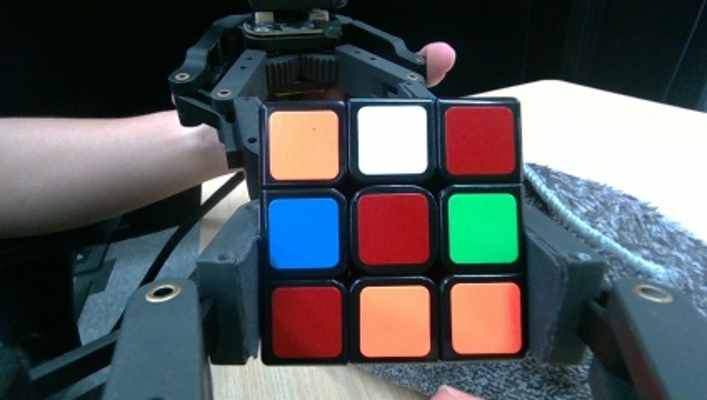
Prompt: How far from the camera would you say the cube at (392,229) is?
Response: About 3.4 inches.

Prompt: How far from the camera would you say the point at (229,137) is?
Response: About 5.0 inches.

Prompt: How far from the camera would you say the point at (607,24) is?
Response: About 48.7 inches.

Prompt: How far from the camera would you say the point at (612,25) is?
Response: About 48.3 inches.

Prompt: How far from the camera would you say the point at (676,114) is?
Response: About 17.5 inches.

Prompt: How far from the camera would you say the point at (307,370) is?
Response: About 8.0 inches.

